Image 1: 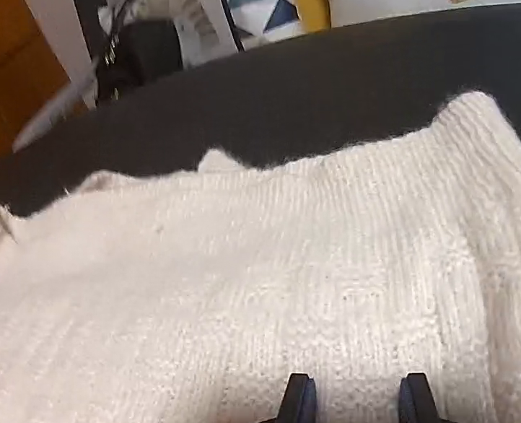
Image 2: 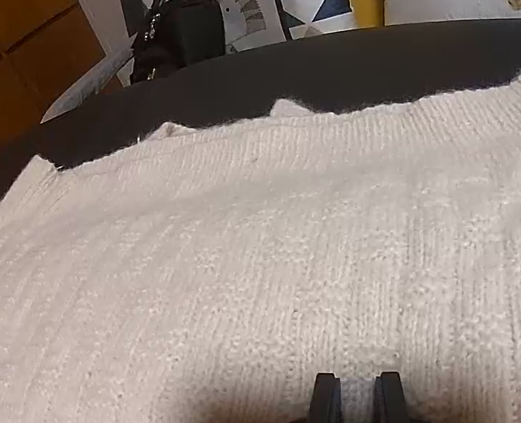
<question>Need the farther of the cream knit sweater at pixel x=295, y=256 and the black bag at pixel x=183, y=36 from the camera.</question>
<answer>the black bag</answer>
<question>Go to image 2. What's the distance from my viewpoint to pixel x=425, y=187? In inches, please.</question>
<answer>6.5 inches</answer>
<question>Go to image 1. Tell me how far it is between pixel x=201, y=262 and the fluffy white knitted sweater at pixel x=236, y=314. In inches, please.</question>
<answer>1.7 inches</answer>
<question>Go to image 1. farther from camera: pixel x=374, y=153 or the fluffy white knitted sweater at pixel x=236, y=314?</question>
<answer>pixel x=374, y=153</answer>
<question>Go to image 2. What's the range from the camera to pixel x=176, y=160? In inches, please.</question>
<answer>10.5 inches</answer>
